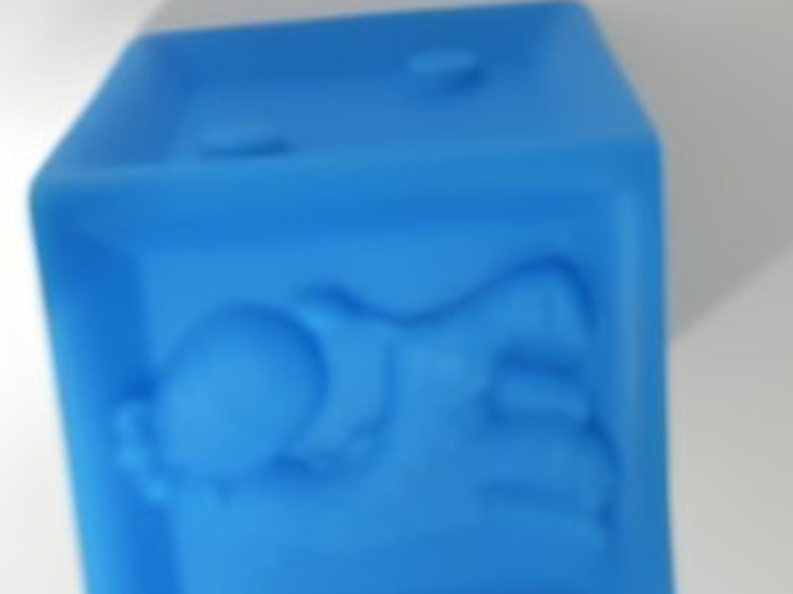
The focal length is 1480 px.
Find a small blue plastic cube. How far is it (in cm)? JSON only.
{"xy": [355, 247], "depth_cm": 12.8}
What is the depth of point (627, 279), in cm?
12.7
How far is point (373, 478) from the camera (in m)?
0.13
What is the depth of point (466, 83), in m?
0.14
